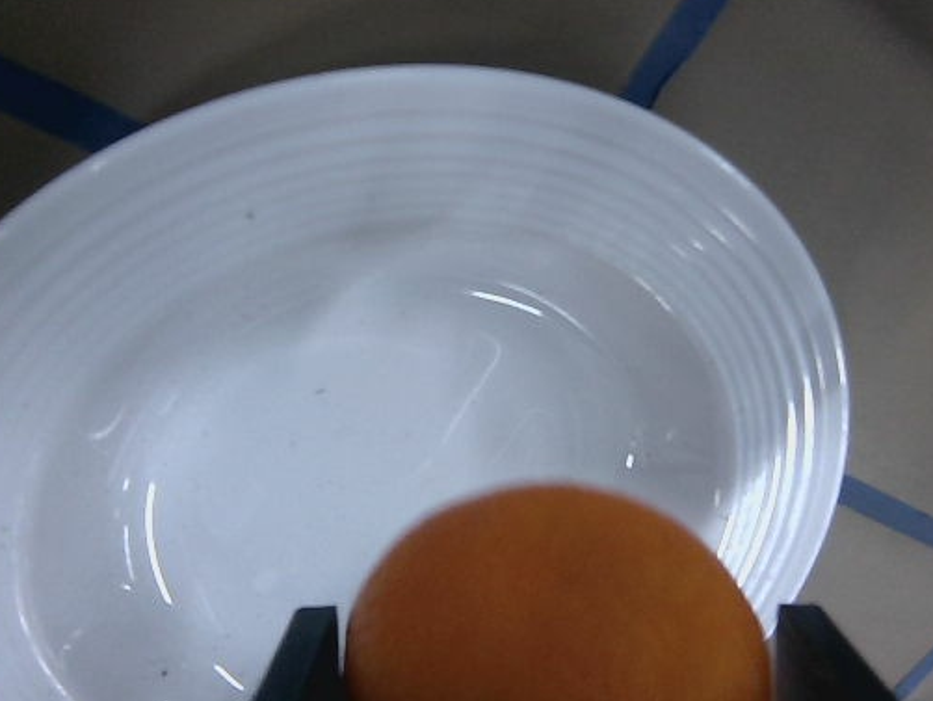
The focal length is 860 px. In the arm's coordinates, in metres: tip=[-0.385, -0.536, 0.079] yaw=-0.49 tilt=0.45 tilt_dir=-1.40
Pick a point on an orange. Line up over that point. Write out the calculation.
Orange: pixel (547, 631)
Where the gripper would land: (448, 429)
Error right in the image ≈ -0.005 m, ignoring height (the point only appears right of the landing spot because of the viewpoint)
Error up in the image ≈ 0.014 m, ignoring height (the point only appears below the landing spot because of the viewpoint)
Image right, in the arm's axes = (cos(yaw), sin(yaw)) = (cos(-0.49), sin(-0.49)) = (0.882, -0.471)
Image up, in the arm's axes = (-sin(yaw), cos(yaw)) = (0.471, 0.882)
Move = error right × image right + error up × image up = -0.005 × (0.882, -0.471) + 0.014 × (0.471, 0.882) = (0.002, 0.015) m
Goal = tip + move = (-0.385, -0.536) + (0.002, 0.015) = (-0.383, -0.521) m
Length of the move = √(0.002² + 0.015²) = 0.015 m
Lined up already (within 0.02 m)? 0.015 < 0.02, so yes
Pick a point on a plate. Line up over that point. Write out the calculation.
Plate: pixel (333, 305)
Where the gripper would land: (448, 429)
Error right in the image ≈ -0.028 m
Error up in the image ≈ 0.043 m
Image right, in the arm's axes = (cos(yaw), sin(yaw)) = (cos(-0.49), sin(-0.49)) = (0.882, -0.471)
Image up, in the arm's axes = (-sin(yaw), cos(yaw)) = (0.471, 0.882)
Move = error right × image right + error up × image up = -0.028 × (0.882, -0.471) + 0.043 × (0.471, 0.882) = (-0.004, 0.051) m
Goal = tip + move = (-0.385, -0.536) + (-0.004, 0.051) = (-0.389, -0.485) m
Length of the move = √((-0.004)² + 0.051²) = 0.051 m
Lined up already (within 0.02 m)? 0.051 ≥ 0.02, so no
